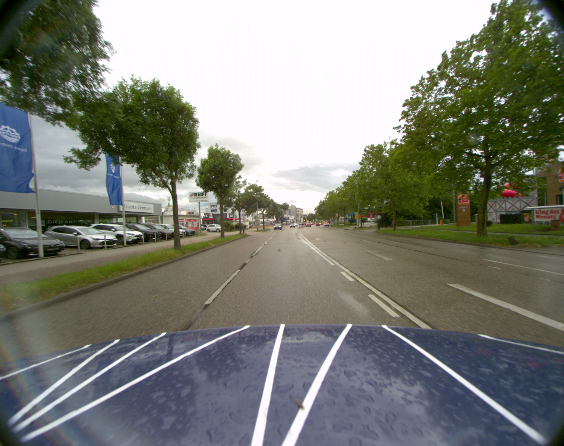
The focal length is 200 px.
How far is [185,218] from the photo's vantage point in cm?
4504

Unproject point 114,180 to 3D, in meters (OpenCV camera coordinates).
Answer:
(-11.86, -3.14, 13.89)

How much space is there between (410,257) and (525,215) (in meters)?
22.7

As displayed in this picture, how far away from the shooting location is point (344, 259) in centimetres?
853

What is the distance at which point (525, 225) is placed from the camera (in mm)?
17760

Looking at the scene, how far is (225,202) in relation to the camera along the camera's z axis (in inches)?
913

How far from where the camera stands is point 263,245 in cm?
1503

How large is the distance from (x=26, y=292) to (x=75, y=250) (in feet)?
38.3

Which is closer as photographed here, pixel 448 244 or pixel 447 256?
pixel 447 256

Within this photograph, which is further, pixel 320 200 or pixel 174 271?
pixel 320 200

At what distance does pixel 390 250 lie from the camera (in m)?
11.0

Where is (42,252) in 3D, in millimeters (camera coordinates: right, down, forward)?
(-11695, 1306, 9643)

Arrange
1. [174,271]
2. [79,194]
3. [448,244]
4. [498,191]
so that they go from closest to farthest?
[174,271] → [448,244] → [498,191] → [79,194]

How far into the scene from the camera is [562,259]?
25.2ft

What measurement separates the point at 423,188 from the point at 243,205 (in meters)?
22.0

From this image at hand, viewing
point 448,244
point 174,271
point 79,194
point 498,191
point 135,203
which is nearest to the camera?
point 174,271

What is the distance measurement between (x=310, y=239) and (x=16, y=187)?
17740 millimetres

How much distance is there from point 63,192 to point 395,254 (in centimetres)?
2362

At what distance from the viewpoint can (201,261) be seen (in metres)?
9.38

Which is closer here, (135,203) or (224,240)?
(224,240)

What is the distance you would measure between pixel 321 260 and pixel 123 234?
15922mm

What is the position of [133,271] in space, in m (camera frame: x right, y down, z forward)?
(-5.14, 1.58, 6.81)

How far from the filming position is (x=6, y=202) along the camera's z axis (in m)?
12.4
